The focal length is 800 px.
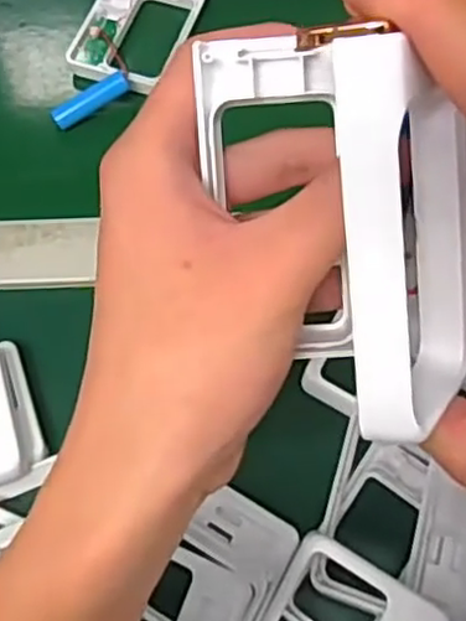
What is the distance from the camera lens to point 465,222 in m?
0.20

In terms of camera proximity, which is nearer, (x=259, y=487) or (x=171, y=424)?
(x=171, y=424)

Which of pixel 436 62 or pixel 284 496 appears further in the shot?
pixel 284 496

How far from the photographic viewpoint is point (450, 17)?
153 millimetres

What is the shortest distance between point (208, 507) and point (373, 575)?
0.08 meters

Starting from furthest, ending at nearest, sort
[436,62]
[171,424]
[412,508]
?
[412,508] > [171,424] > [436,62]

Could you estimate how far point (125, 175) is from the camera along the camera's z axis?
0.21m

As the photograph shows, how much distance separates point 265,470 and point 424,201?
21.6 cm

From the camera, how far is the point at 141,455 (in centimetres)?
19.7

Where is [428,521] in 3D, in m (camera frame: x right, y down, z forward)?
(0.086, 0.091, 0.373)

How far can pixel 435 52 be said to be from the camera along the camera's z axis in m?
0.15

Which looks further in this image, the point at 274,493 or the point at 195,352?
the point at 274,493

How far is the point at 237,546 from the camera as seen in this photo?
14.79 inches

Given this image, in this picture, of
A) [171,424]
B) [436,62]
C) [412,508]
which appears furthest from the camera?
[412,508]

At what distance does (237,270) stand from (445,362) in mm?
62

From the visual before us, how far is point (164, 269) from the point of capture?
0.20 m

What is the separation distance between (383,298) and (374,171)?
0.03 m

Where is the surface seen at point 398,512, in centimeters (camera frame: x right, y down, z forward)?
(7.4, 8.9, 37.9)

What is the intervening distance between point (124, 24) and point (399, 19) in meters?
0.39

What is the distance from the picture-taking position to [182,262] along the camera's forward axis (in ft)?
0.66

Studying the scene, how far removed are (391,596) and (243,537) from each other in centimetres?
7.1

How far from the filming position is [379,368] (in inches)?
7.16

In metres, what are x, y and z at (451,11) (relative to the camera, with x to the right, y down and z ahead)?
(0.044, -0.059, 0.153)
